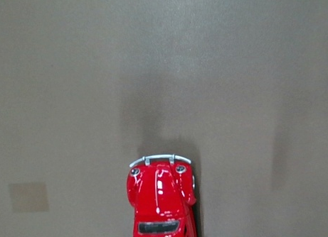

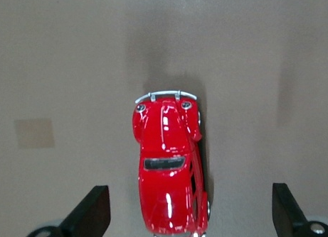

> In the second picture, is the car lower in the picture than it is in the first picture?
no
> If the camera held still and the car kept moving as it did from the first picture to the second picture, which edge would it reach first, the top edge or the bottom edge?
the top edge
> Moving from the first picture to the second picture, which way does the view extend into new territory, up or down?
down
